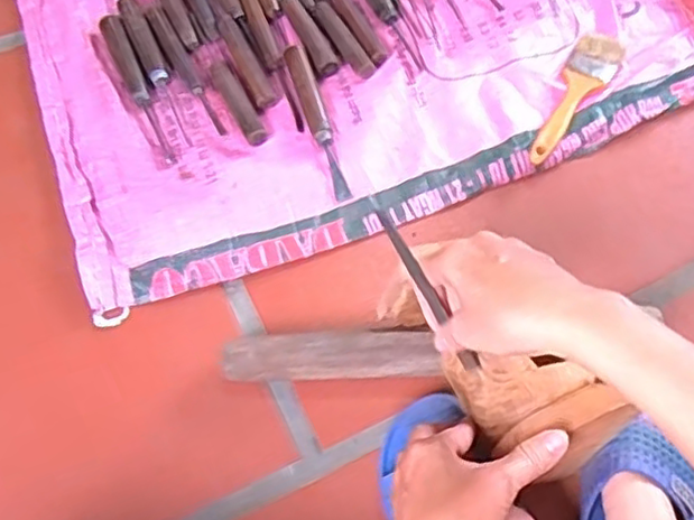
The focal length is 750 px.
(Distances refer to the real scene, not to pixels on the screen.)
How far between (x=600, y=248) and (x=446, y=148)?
0.556 feet

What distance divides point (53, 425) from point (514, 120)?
46.9 cm

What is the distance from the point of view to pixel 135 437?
579 mm

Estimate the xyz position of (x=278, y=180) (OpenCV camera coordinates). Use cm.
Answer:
(-6.1, -7.1, 67.6)

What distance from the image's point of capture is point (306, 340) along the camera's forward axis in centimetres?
57.9

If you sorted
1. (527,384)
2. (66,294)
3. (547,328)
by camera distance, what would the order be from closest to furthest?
(547,328), (527,384), (66,294)

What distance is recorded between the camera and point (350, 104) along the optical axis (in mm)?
714

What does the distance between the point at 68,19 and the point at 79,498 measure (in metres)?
0.471

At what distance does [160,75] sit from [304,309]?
0.279m

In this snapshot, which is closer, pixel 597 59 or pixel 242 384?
pixel 242 384

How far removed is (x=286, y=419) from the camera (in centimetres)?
58.3

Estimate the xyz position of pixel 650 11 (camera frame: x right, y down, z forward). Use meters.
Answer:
(0.313, -0.256, 0.754)

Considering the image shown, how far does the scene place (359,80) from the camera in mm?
724

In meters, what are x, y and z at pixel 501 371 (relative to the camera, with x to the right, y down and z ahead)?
(0.104, 0.075, 0.495)

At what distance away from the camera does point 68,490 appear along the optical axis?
1.845ft

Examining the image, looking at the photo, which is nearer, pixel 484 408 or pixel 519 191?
pixel 484 408

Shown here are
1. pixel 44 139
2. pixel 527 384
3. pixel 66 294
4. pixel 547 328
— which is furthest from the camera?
pixel 44 139

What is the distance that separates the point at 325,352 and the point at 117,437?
0.171 metres

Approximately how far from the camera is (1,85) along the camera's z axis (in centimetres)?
73.8

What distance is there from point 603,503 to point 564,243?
25.8 centimetres

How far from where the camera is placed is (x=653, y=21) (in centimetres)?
74.6

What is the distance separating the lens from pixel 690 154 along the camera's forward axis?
0.682m

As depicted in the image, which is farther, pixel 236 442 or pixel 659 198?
pixel 659 198
